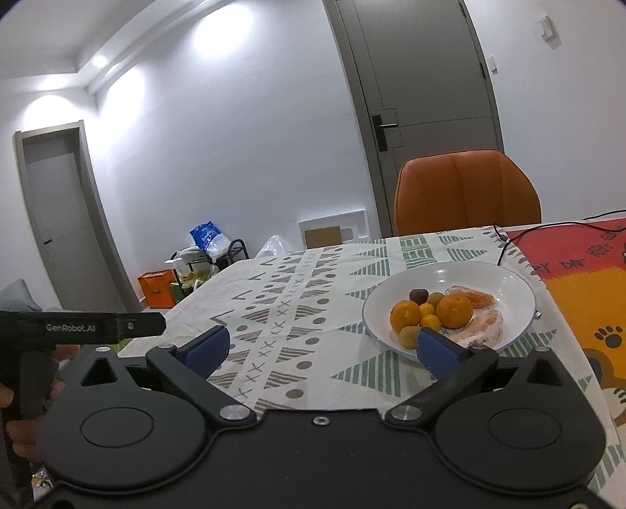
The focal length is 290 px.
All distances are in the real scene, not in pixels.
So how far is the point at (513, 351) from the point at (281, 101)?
1874mm
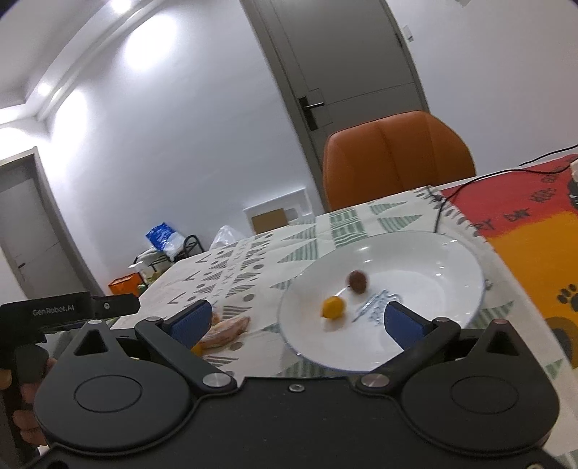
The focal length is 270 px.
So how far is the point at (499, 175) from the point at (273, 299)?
519mm
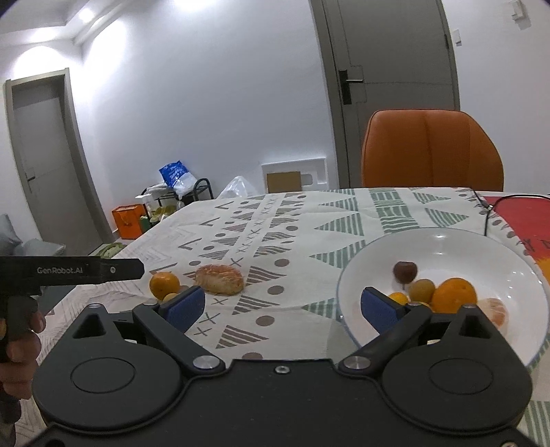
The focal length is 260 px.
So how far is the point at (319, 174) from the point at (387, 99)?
686mm
